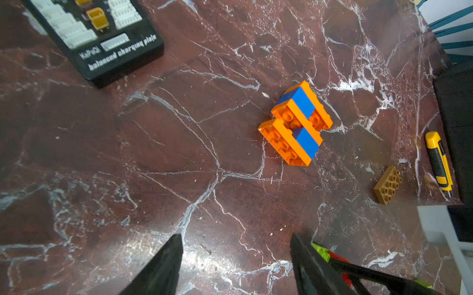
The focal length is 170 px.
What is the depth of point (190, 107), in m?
0.17
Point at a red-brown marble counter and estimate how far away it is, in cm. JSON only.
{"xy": [153, 165], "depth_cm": 15.3}
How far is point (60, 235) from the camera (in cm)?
12.6
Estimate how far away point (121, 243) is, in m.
0.14
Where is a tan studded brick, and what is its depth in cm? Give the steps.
Pixel: (387, 184)
Edge pixels: (377, 200), (398, 169)
Size in the image = √((398 − 377)² + (200 − 169)²) = 37 px
Actual size ≈ 6.6 cm
Distance = focal length × actual size ÷ size in the image = 170 × 6.6 ÷ 37 = 30.3 cm
